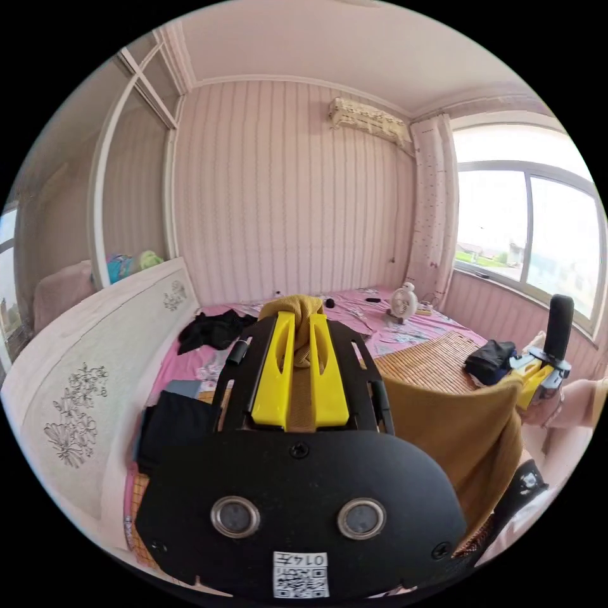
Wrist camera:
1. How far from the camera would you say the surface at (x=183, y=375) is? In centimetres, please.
69.8cm
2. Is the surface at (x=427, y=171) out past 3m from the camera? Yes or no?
No
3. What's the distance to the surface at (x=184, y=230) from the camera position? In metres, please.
1.153m
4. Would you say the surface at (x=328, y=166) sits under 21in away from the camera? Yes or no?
No
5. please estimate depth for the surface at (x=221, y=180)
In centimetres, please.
111.2cm
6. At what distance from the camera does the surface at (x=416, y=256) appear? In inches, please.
74.7in
